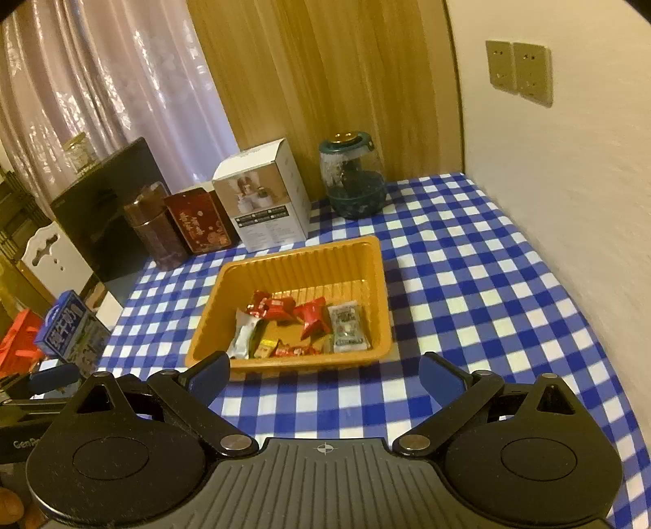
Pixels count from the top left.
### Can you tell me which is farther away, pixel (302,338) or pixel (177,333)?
pixel (177,333)

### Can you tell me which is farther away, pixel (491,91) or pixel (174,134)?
pixel (174,134)

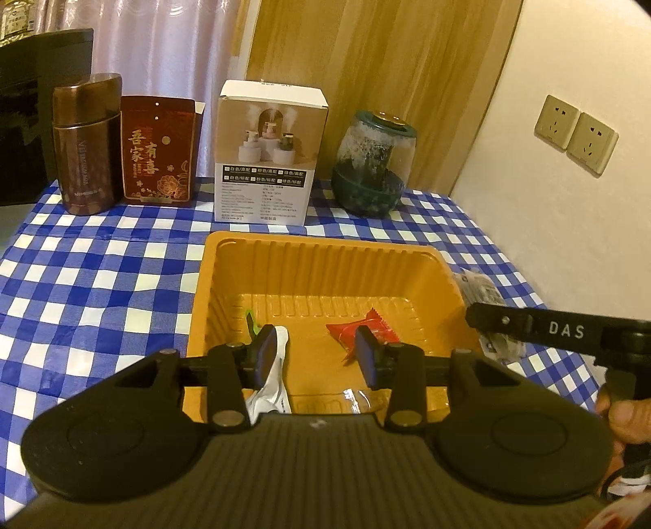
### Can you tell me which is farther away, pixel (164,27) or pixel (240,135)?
pixel (164,27)

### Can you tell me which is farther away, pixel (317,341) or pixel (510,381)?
pixel (317,341)

